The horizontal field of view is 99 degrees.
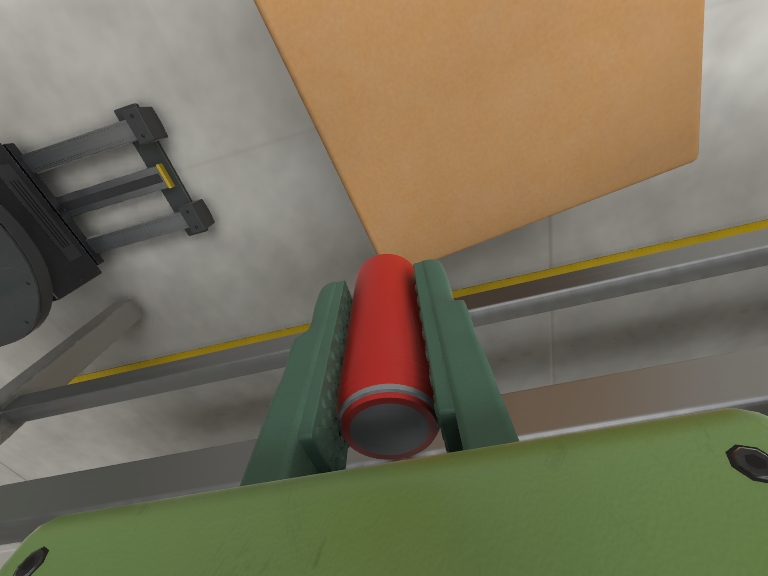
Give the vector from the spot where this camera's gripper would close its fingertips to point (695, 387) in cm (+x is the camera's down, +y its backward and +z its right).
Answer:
(10.3, -18.2, 30.9)

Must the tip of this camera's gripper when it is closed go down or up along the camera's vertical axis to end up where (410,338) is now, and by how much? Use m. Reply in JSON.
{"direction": "down", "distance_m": 0.019}

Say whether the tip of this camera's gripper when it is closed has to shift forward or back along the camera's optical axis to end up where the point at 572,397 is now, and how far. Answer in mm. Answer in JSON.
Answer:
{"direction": "forward", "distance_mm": 208}

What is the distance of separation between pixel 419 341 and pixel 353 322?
0.95 inches

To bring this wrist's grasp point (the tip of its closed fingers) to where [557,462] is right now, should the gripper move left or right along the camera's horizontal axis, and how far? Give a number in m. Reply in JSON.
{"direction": "right", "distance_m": 0.021}

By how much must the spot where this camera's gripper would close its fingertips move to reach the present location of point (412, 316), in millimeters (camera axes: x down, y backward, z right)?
(13, 41, 8)

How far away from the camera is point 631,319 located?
1090 mm

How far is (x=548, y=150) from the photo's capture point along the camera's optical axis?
476mm

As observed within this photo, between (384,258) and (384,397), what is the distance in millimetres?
71

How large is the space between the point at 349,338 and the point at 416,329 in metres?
0.021

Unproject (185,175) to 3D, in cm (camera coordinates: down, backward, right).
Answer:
(-29.3, -86.0, -51.7)

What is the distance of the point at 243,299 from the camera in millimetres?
1051

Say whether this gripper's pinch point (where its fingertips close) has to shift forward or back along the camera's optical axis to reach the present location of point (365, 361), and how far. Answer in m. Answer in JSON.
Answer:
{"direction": "back", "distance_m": 0.060}

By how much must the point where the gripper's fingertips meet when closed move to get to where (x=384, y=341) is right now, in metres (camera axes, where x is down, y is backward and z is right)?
(0.019, 0.055, -0.001)

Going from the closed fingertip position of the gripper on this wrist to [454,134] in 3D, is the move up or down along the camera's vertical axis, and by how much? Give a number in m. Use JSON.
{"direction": "up", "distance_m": 0.212}

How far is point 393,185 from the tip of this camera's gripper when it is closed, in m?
0.386

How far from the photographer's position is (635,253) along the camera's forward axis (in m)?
0.965

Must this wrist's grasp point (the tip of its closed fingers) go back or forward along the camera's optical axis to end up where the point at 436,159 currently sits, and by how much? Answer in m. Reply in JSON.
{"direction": "forward", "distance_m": 0.336}

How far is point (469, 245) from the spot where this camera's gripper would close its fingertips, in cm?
43.4

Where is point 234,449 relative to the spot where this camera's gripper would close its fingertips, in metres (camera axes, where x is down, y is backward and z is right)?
(0.208, -0.270, -0.189)
